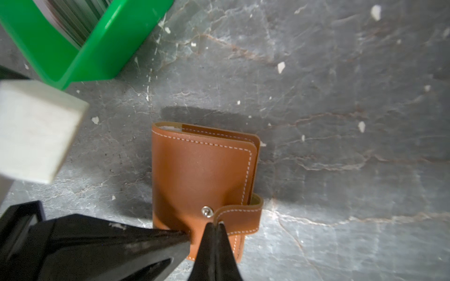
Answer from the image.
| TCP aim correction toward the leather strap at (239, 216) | right 17 millimetres, up 1 millimetre |
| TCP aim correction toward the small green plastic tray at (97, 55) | left 66 millimetres, up 88 millimetres |
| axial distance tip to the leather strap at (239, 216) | 8 millimetres |
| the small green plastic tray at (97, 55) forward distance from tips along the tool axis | 41 millimetres |
